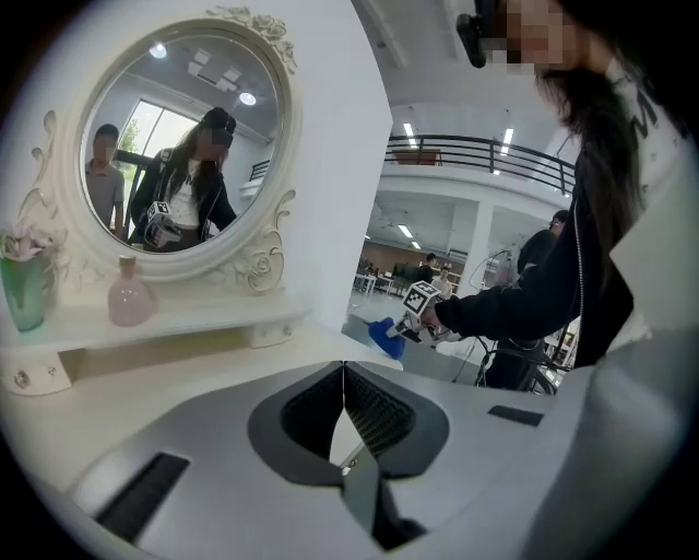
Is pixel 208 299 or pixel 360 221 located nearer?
pixel 208 299

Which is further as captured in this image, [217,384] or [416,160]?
[416,160]

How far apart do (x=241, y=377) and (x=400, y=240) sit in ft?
14.987

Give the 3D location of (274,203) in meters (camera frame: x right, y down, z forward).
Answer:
(-0.189, -0.202, 0.395)

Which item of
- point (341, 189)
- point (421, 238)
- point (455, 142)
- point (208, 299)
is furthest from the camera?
point (421, 238)

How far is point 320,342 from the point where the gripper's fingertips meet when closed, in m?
0.402

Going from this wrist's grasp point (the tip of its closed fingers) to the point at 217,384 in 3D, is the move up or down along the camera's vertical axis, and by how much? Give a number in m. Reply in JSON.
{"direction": "down", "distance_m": 0.134}

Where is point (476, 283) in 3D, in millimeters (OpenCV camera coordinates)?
(1882, 56, 2014)

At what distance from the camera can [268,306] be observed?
40.5cm

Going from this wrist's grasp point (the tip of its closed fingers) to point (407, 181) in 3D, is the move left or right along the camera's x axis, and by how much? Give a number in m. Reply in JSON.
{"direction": "right", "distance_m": 1.050}

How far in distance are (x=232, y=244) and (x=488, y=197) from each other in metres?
2.999

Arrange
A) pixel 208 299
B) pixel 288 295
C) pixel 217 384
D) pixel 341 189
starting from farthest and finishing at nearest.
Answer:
pixel 341 189, pixel 288 295, pixel 208 299, pixel 217 384

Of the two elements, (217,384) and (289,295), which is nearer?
(217,384)

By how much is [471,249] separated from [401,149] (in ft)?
7.825

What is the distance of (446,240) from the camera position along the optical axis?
3.842 metres

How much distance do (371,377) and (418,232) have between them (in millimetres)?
4685

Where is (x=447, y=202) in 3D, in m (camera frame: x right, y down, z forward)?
(1.773, -1.353, 2.474)

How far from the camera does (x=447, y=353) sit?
7.891ft

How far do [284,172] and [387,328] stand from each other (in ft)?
1.813

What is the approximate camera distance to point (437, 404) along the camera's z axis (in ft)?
0.176

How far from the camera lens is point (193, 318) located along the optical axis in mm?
241

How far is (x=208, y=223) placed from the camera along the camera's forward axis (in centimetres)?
30.2

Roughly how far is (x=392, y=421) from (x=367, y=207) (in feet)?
3.169

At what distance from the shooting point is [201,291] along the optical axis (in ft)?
1.012

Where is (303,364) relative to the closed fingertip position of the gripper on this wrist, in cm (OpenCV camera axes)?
(-11.0, 14.8, 24.9)

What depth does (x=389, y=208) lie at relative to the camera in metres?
3.976

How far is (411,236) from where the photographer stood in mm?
4178
